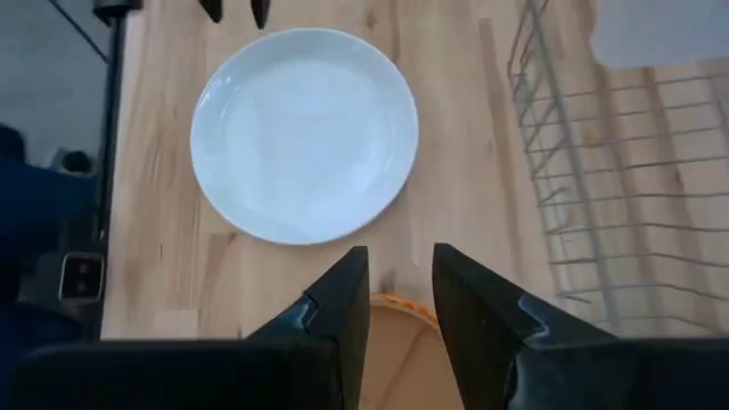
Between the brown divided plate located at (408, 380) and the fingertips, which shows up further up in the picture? The fingertips.
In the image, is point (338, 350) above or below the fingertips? Below.
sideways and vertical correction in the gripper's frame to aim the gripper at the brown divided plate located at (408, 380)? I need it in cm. 2.9 to the right, 20.9 down
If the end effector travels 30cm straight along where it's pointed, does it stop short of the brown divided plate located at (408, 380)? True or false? False.
